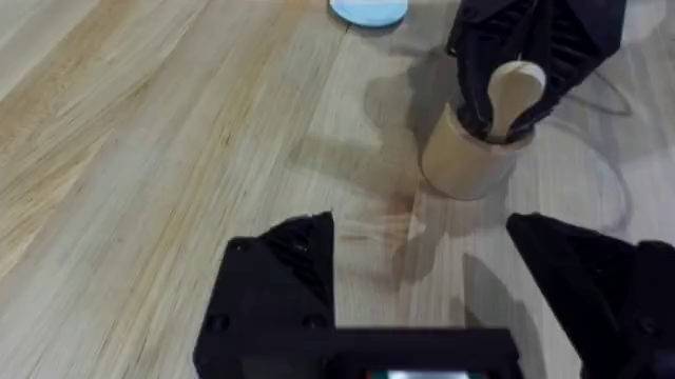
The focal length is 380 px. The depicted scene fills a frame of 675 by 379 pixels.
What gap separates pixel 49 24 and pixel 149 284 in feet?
0.887

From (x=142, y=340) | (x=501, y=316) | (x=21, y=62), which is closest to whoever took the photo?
(x=142, y=340)

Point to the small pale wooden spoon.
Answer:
[514,93]

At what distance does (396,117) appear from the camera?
0.318 meters

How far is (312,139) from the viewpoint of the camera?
0.299 meters

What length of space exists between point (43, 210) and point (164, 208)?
75mm

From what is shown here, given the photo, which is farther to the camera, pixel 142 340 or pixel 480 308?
pixel 480 308

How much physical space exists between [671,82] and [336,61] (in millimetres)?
326

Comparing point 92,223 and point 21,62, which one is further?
point 21,62

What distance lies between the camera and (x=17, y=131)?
27.9 centimetres

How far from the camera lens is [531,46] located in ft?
0.742

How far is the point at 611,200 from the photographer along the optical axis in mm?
294

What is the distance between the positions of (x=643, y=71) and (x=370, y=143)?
0.978 feet

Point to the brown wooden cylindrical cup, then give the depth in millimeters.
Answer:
[469, 158], 247 millimeters

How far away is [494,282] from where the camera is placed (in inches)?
9.92

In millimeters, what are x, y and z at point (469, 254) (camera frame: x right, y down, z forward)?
(92, 41, 261)

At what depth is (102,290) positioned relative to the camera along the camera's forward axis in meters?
0.228

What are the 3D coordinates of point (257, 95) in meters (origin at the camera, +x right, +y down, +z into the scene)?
(-0.063, -0.081, 0.317)

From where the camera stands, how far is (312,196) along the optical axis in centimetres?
27.3
